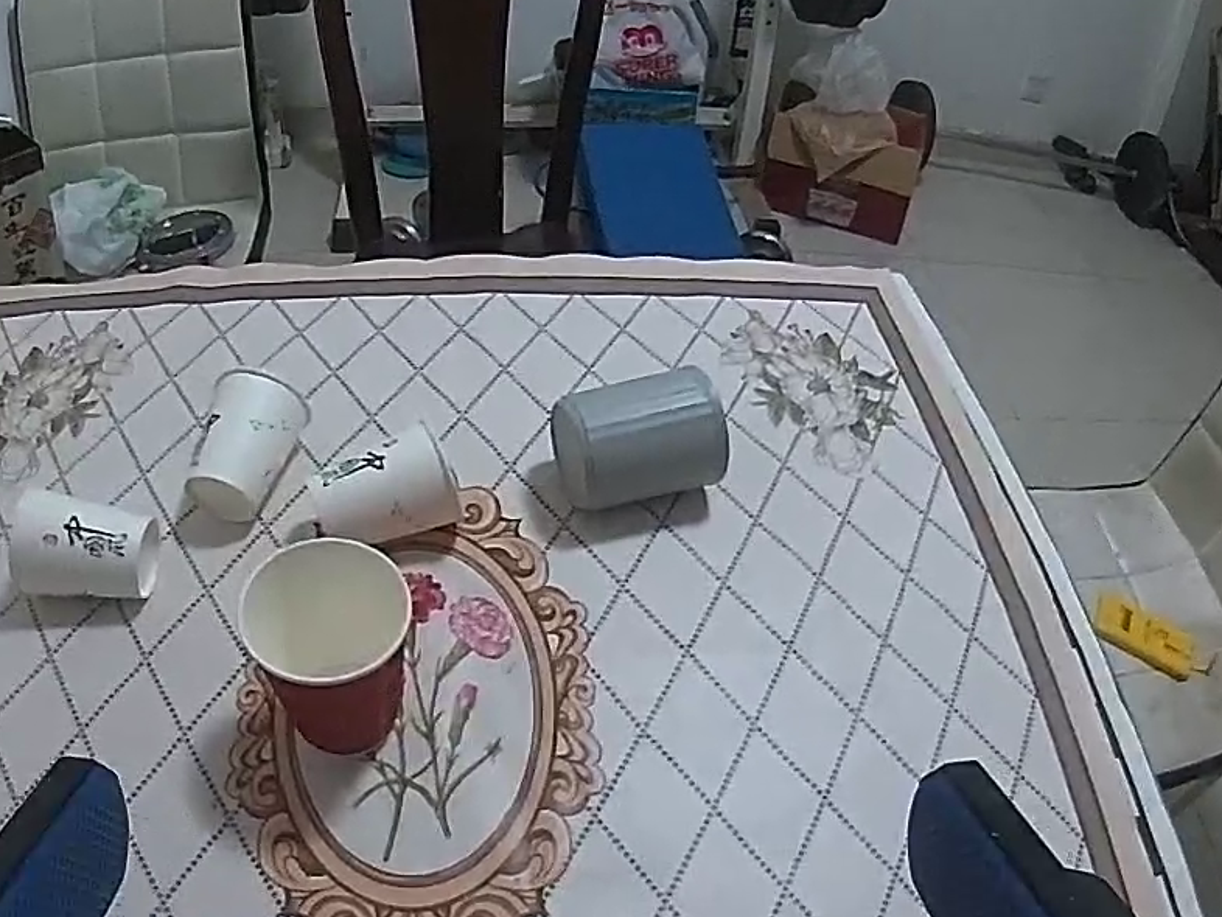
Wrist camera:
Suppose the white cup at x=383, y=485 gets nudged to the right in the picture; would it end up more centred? yes
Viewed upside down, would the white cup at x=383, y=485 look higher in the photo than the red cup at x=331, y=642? no
